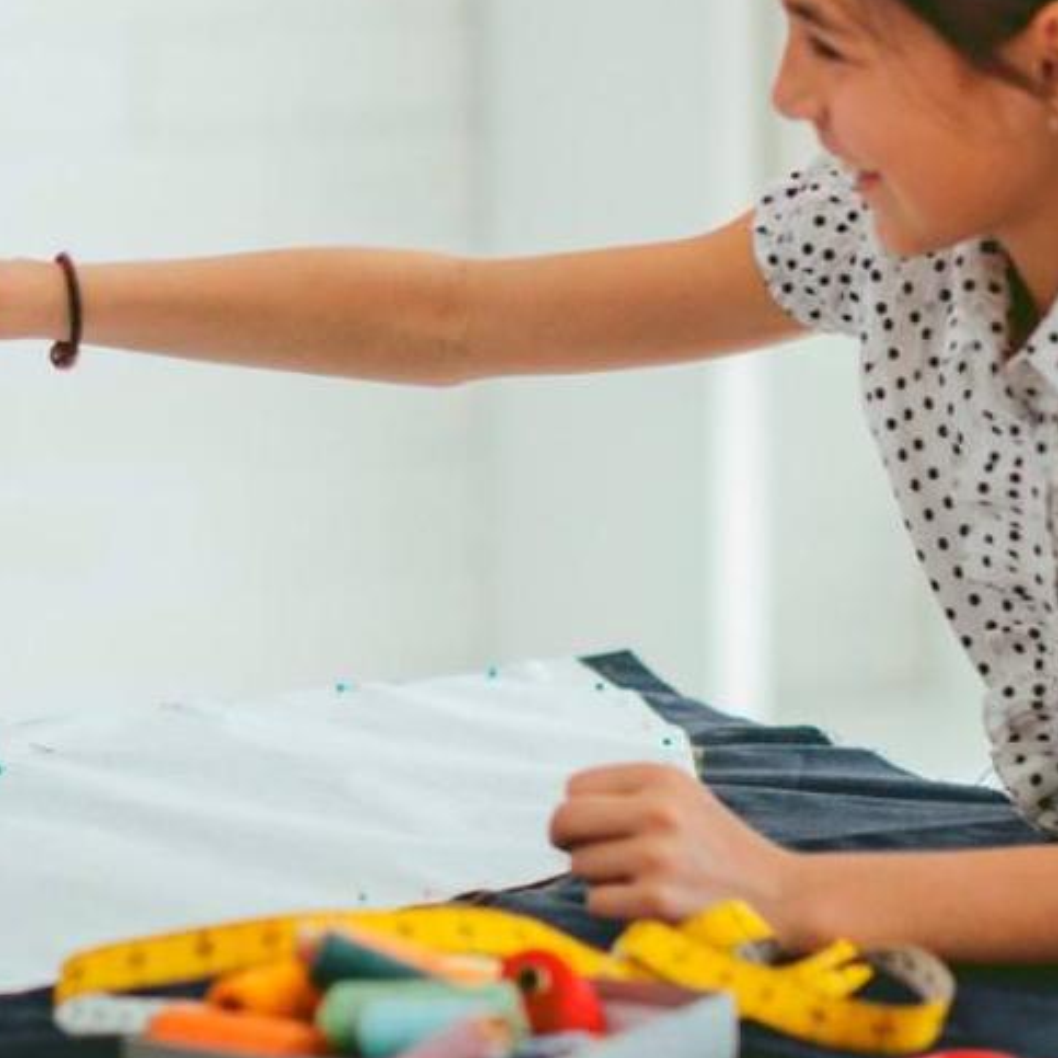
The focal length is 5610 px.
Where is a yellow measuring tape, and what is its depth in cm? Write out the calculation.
Pixel: (640, 951)
Edges: (73, 958), (956, 986)
Size in the image = √((956 - 73)² + (986 - 958)²) = 883 px
Real size ≈ 29.2 cm
Depth = focal length × real size / size in the image = 5610 × 29.2 / 883 = 185.5 cm
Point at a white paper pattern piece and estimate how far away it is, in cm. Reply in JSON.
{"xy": [224, 813], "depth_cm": 209.5}
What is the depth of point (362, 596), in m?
3.936
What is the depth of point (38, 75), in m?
3.746
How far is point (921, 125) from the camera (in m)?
2.020
